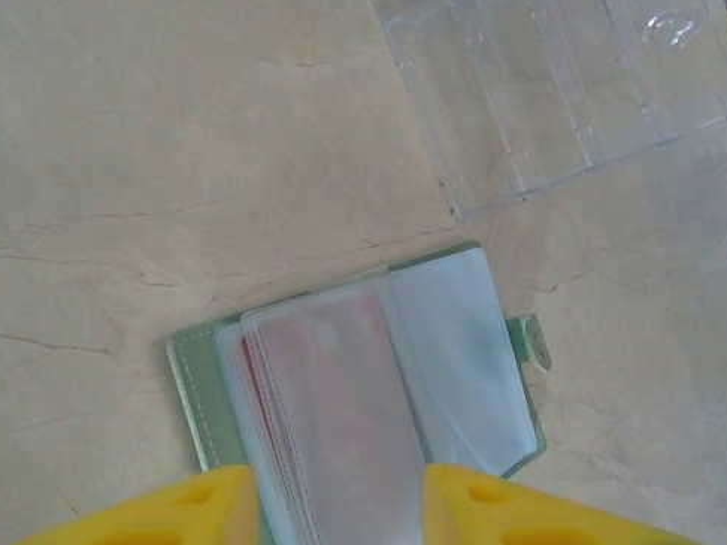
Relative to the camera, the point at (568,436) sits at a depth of 11.8 in.
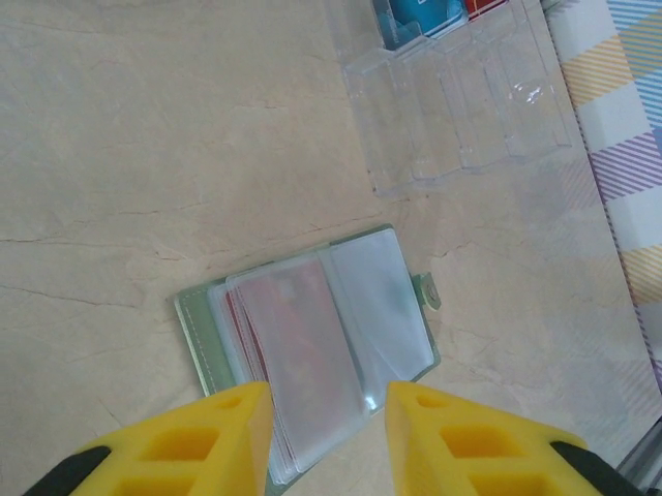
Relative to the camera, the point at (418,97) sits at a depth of 14.3 in.
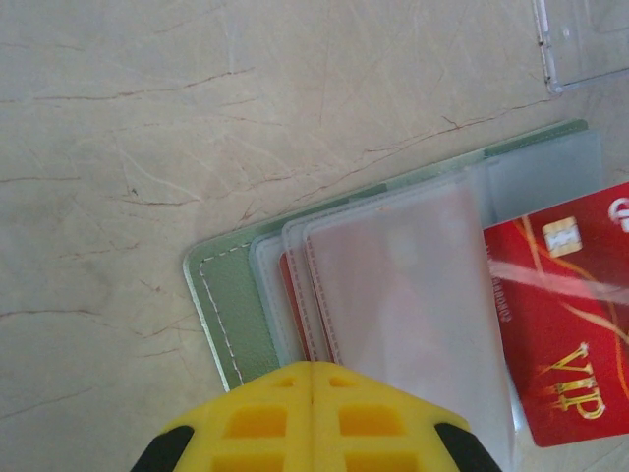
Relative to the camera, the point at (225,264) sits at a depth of 3.6 in.
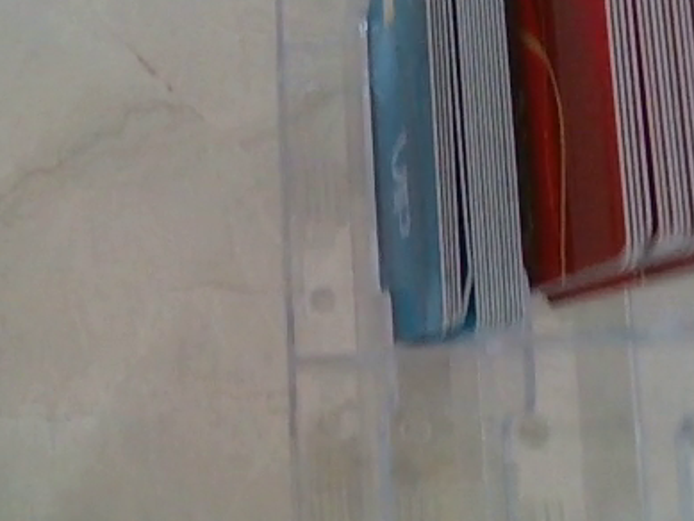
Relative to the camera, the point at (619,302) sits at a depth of 7.9 in.
